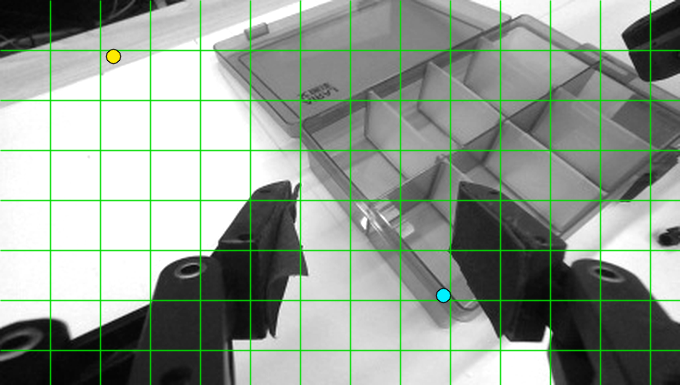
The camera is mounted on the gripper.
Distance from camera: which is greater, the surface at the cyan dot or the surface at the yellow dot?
Of the surface at the cyan dot and the surface at the yellow dot, the one sitting further away is the surface at the yellow dot.

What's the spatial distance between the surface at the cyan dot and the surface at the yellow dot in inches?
The 3D distance between the surface at the cyan dot and the surface at the yellow dot comes to 14.0 inches.

